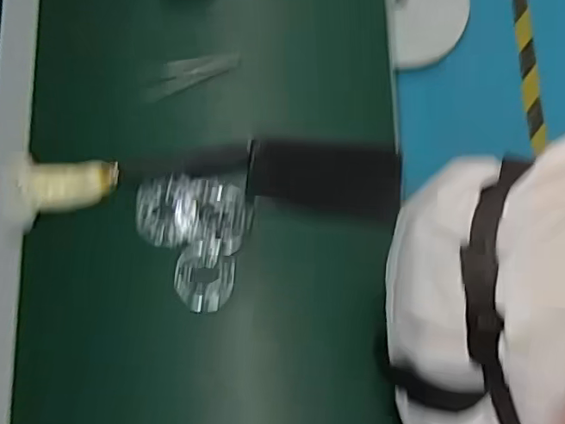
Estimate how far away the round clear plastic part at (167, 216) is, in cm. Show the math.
Opposite edges: (170, 176), (169, 248)
Physical span ≈ 7.4 cm
Span in the image = √((170 - 169)² + (248 - 176)²) = 72 px
Focal length ≈ 550 px
Depth = focal length × physical span / span in the image = 550 × 7.4 / 72 = 56.5 cm
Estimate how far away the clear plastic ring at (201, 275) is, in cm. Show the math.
Opposite edges: (204, 240), (204, 312)
Physical span ≈ 7.4 cm
Span in the image = 312 - 240 = 72 px
Depth = focal length × physical span / span in the image = 550 × 7.4 / 72 = 56.5 cm
